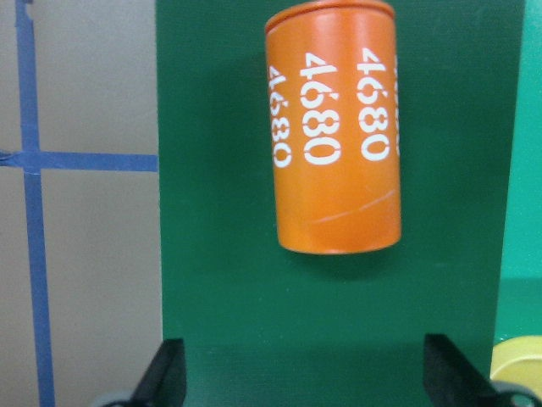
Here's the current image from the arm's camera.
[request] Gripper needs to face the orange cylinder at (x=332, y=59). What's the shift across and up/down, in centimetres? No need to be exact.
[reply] 1 cm to the right, then 11 cm up
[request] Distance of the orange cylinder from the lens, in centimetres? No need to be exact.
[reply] 12 cm
